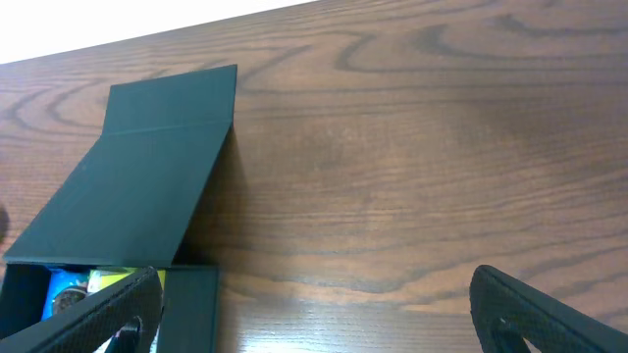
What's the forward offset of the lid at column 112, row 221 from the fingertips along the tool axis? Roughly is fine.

19 centimeters

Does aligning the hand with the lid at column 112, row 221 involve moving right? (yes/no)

no

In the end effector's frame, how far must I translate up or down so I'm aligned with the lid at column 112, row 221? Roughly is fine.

down by 10 centimeters

